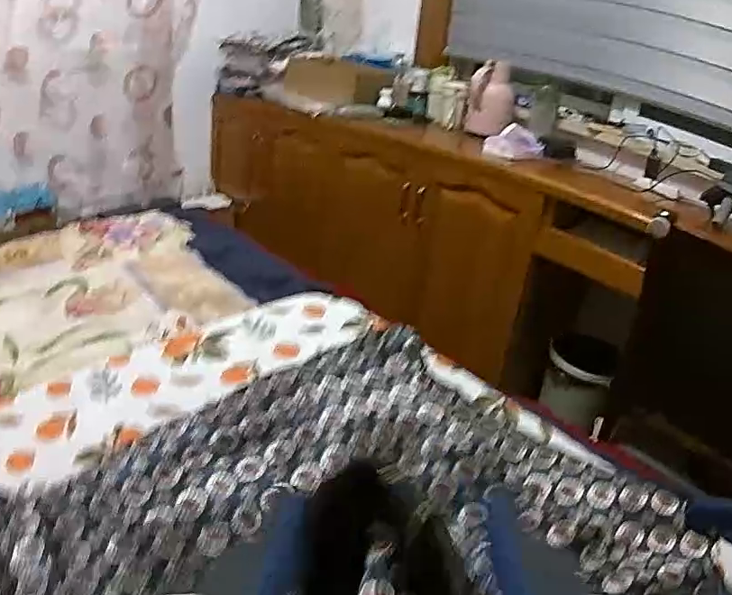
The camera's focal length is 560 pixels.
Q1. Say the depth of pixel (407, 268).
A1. Roughly 62.4 in

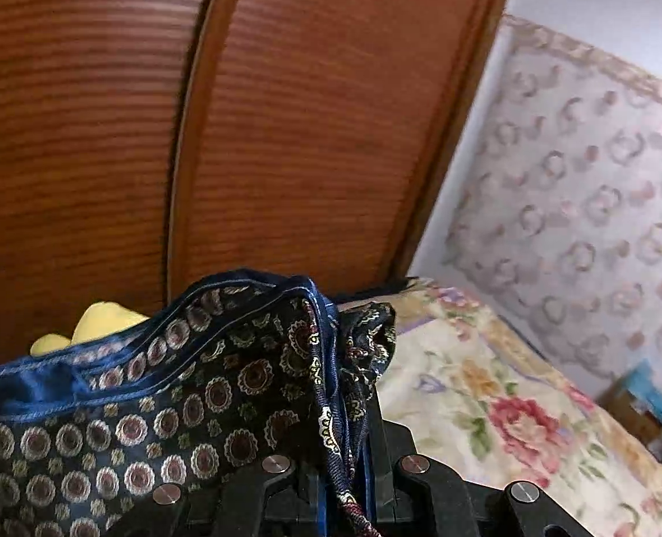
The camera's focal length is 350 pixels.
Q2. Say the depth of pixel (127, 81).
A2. Roughly 19.1 in

